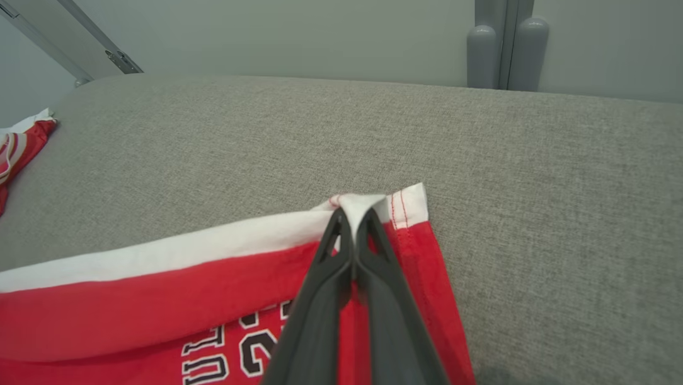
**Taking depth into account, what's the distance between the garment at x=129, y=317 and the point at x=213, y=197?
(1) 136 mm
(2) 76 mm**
(2)

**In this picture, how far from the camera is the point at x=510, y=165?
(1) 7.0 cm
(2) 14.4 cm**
(2)

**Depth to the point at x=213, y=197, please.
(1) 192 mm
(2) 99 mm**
(1)

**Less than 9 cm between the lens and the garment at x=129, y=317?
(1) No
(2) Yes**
(1)

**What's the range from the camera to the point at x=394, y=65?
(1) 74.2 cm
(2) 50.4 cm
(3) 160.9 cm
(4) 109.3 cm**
(2)

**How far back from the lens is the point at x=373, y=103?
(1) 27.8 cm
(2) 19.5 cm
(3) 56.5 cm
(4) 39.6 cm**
(2)

